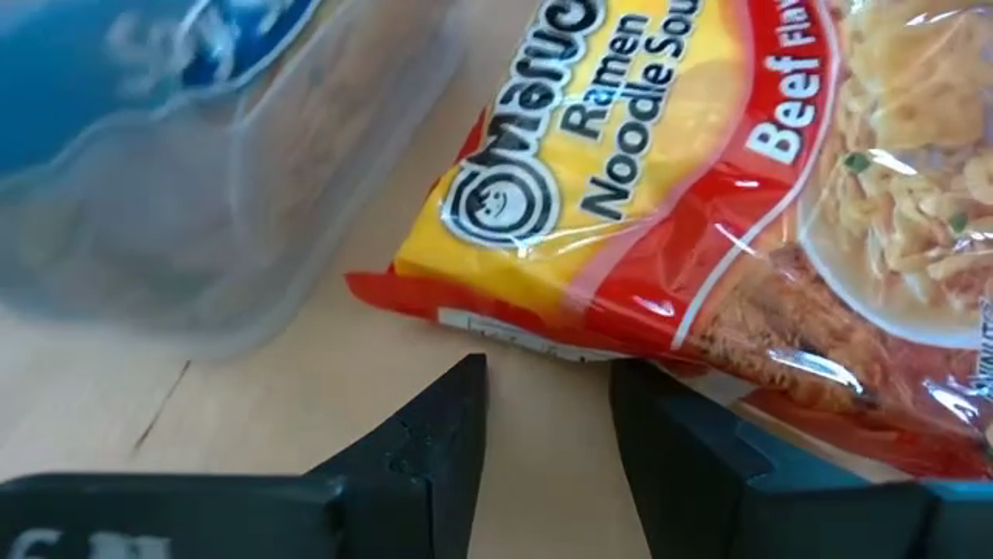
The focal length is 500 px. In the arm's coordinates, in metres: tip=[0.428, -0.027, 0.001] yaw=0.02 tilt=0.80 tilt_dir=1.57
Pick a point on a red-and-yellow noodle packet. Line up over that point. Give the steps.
Red-and-yellow noodle packet: at (711, 199)
Going straight down, the gripper lands at: (547, 372)
Offset right in the image ~ 0.029 m
Offset up in the image ~ 0.025 m
Image right, in the arm's axes = (cos(yaw), sin(yaw)) = (cos(0.02), sin(0.02)) = (1.000, 0.020)
Image up, in the arm's axes = (-sin(yaw), cos(yaw)) = (-0.020, 1.000)
Move = offset right * image right + offset up * image up = 0.029 * (1.000, 0.020) + 0.025 * (-0.020, 1.000) = (0.029, 0.026) m
Goal = tip + move = (0.428, -0.027) + (0.029, 0.026) = (0.457, -0.001) m
Distance to move = sqrt(0.029**2 + 0.026**2) = 0.039 m
Lined up already (within 0.02 m)? 0.039 >= 0.02, so no
